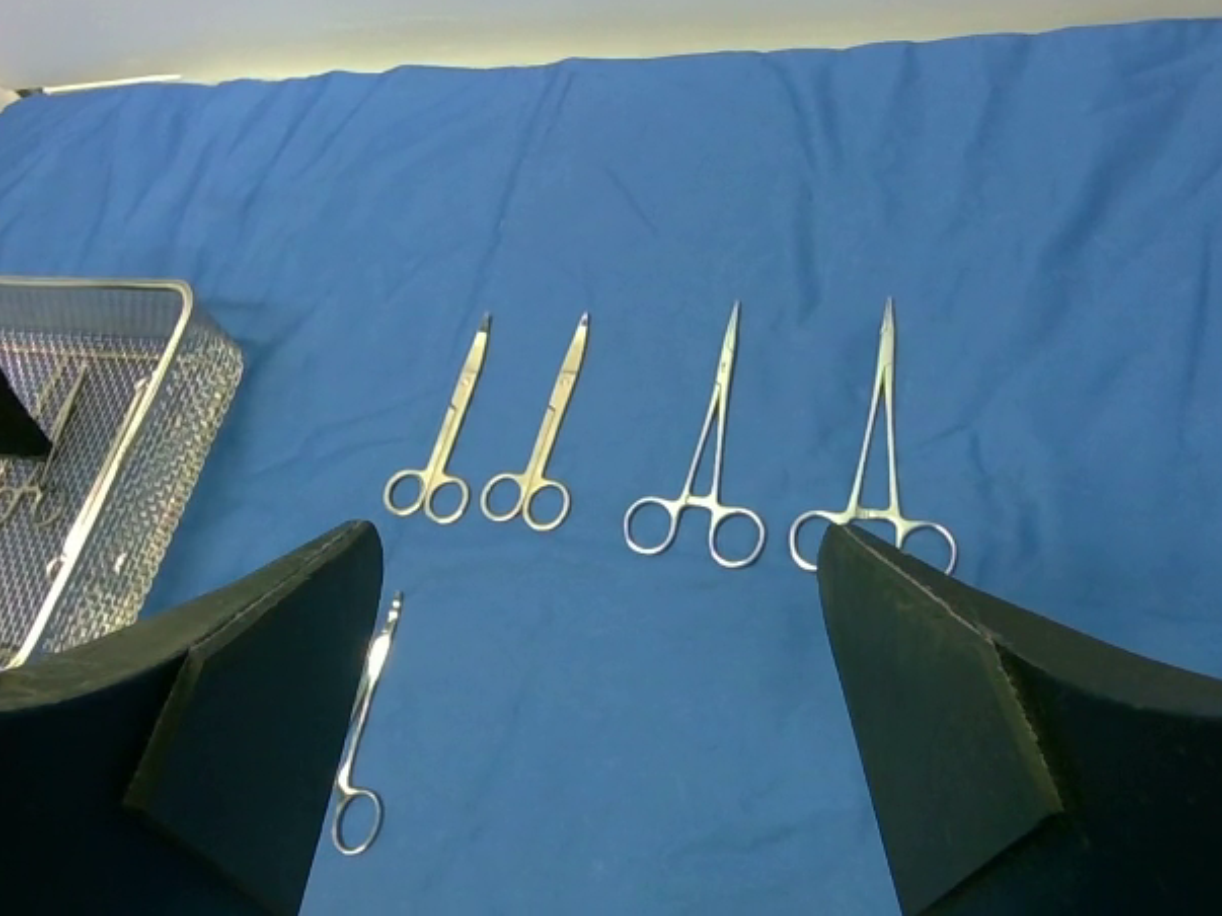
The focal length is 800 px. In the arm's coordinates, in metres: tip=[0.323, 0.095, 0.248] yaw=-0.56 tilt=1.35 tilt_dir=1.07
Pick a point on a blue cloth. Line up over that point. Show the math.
Blue cloth: at (611, 732)
Spot straight below the gripper: (736, 710)
Gap right in the picture ≈ -0.059 m
Gap up in the picture ≈ -0.008 m
Picture right, in the arm's axes = (cos(yaw), sin(yaw)) = (cos(-0.56), sin(-0.56)) = (0.847, -0.531)
Picture up, in the arm's axes = (-sin(yaw), cos(yaw)) = (0.531, 0.847)
Move = gap right × picture right + gap up × picture up = -0.059 × (0.847, -0.531) + (-0.008) × (0.531, 0.847) = (-0.054, 0.025) m
Goal = tip + move = (0.323, 0.095) + (-0.054, 0.025) = (0.269, 0.120) m
Length of the move = √((-0.054)² + 0.025²) = 0.060 m
Lined up already (within 0.02 m)? 0.060 ≥ 0.02, so no
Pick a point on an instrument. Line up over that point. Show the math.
Instrument: at (710, 501)
Spot straight below the gripper: (736, 710)
Gap right in the picture ≈ -0.006 m
Gap up in the picture ≈ 0.101 m
Picture right, in the arm's axes = (cos(yaw), sin(yaw)) = (cos(-0.56), sin(-0.56)) = (0.847, -0.531)
Picture up, in the arm's axes = (-sin(yaw), cos(yaw)) = (0.531, 0.847)
Move = gap right × picture right + gap up × picture up = -0.006 × (0.847, -0.531) + 0.101 × (0.531, 0.847) = (0.049, 0.089) m
Goal = tip + move = (0.323, 0.095) + (0.049, 0.089) = (0.372, 0.184) m
Length of the move = √(0.049² + 0.089²) = 0.102 m
Lined up already (within 0.02 m)? 0.102 ≥ 0.02, so no
